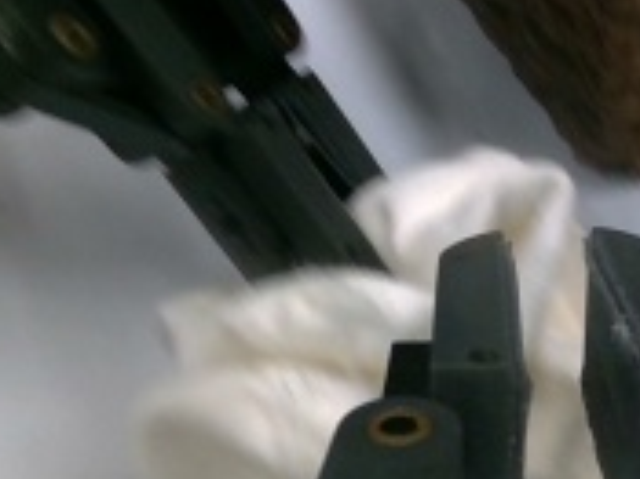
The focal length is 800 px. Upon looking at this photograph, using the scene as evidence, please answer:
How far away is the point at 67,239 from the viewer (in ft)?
0.651

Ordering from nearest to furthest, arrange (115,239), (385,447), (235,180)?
(385,447) < (235,180) < (115,239)

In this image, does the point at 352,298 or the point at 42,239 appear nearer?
the point at 352,298

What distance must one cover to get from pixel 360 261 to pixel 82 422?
0.074 metres

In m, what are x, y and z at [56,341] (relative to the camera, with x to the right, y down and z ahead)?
(-0.054, 0.022, 0.181)

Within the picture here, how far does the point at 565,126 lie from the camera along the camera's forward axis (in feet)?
0.593

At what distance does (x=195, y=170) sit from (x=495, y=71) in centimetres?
9.8

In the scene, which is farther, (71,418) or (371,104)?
(371,104)

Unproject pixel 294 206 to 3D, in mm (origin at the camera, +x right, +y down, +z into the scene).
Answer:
(-4, -5, 136)

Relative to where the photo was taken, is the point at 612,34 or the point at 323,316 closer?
the point at 323,316

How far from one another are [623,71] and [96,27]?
3.71 inches

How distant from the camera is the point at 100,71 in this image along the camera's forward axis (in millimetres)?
124

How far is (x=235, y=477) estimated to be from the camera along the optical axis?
0.342 ft

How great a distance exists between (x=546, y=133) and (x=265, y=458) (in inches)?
4.68

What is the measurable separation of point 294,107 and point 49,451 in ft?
0.268

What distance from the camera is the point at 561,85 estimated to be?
0.175m

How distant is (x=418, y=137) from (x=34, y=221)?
93 millimetres

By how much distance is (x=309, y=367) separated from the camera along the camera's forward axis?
104 millimetres

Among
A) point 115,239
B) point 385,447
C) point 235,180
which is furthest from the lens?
point 115,239

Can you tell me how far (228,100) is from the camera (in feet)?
0.439

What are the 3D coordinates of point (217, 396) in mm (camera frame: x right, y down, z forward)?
(-12, 20, 103)

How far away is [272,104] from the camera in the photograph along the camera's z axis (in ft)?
0.478

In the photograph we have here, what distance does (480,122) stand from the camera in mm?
195
